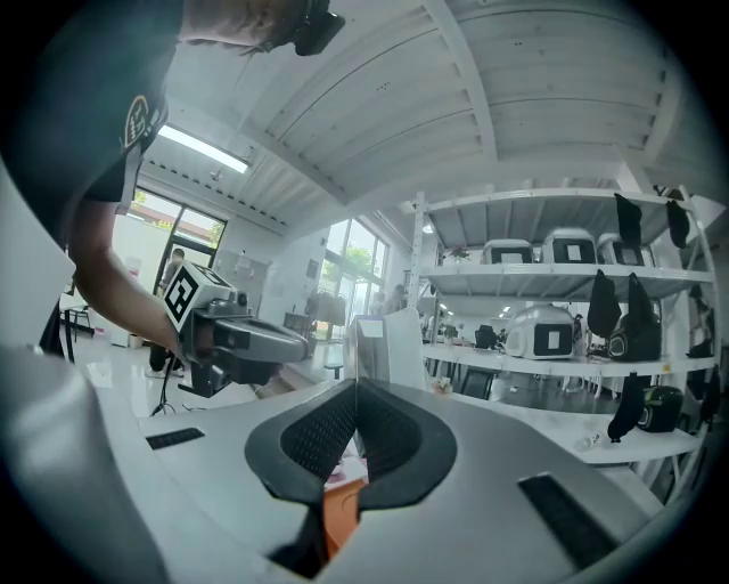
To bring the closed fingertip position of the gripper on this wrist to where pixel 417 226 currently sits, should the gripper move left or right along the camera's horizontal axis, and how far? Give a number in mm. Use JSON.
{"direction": "right", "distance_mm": 340}

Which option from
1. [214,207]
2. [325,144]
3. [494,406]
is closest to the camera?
[494,406]

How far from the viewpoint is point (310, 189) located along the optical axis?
2.322 m

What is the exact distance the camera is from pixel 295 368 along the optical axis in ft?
8.078

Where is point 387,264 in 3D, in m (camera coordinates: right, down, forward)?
(0.839, -0.943, 5.599)

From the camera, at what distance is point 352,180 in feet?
6.760

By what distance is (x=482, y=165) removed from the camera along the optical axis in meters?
1.264

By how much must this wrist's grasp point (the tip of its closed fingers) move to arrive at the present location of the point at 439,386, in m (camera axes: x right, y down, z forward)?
(0.564, 0.625, 0.996)

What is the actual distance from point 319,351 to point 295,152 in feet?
12.181

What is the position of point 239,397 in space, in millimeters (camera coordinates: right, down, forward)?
(-1408, 1205, 1552)

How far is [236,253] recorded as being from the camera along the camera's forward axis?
252.7cm

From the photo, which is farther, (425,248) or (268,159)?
(425,248)

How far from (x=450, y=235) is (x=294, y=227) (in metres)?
3.088

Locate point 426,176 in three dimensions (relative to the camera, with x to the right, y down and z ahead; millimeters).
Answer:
(712, -1292, 1636)

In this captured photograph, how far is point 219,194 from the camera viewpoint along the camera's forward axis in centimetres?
236.4

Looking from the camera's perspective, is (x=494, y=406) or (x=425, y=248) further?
(x=425, y=248)

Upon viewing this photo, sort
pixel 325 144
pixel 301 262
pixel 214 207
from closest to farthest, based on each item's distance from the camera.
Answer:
pixel 325 144, pixel 214 207, pixel 301 262

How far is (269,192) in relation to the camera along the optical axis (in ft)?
7.888

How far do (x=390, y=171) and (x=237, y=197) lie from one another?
9.038ft

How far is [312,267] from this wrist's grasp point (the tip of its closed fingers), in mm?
4243

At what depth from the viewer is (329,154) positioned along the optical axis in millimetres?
1669

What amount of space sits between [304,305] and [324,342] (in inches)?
45.07

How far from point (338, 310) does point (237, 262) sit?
2760 millimetres

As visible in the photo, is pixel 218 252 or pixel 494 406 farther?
pixel 218 252

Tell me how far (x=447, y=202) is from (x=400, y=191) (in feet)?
3.840

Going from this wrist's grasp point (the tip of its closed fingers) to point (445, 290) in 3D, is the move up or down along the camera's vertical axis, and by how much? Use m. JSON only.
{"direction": "up", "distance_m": 0.071}

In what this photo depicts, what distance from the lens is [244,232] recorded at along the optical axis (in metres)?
2.884
